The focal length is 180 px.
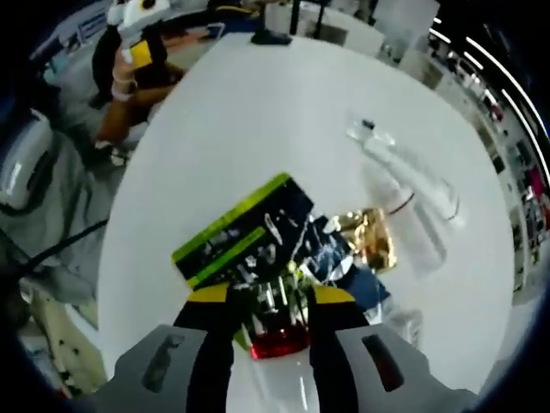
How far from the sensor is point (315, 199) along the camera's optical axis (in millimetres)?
161

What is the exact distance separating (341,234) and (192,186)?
0.140 metres

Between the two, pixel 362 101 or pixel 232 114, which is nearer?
pixel 232 114

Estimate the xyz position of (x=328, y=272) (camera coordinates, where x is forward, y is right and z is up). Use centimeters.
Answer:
(13.2, 4.4, -5.1)

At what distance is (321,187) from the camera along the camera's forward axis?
0.166m

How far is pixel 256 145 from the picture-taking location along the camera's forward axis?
0.582 feet

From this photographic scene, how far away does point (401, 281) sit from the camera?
13.7 cm

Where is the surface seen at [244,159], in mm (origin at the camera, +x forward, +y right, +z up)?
(170, -27, 45)

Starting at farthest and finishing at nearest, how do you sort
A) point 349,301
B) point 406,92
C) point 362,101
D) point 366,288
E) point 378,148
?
point 406,92, point 362,101, point 378,148, point 366,288, point 349,301

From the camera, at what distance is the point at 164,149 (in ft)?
0.551

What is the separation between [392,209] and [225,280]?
165mm

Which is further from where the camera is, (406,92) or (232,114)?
(406,92)

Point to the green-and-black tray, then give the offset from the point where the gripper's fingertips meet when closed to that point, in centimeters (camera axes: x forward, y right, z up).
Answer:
(225, 244), offset (0.6, -4.7, 2.7)

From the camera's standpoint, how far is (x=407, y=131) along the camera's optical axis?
228 millimetres

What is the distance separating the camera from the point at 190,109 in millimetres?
194

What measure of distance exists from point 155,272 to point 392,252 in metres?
0.217

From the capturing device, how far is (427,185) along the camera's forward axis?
0.184m

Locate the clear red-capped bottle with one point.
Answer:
(277, 331)

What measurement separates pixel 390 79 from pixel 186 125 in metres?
0.500
